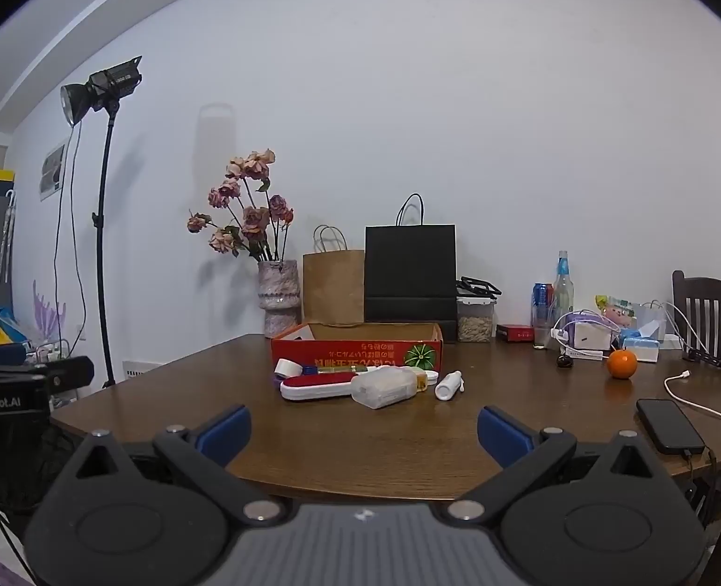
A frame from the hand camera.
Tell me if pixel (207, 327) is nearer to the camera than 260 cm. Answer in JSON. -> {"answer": true}
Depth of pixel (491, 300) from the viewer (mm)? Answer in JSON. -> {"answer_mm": 909}
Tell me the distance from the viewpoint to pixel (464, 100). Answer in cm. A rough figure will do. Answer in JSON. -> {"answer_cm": 99}
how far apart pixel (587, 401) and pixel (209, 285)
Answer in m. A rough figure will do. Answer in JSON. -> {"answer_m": 1.24}
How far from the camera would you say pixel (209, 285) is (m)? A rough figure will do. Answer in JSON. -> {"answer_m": 1.24}
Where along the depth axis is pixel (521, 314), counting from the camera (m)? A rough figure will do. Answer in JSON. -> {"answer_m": 1.00}
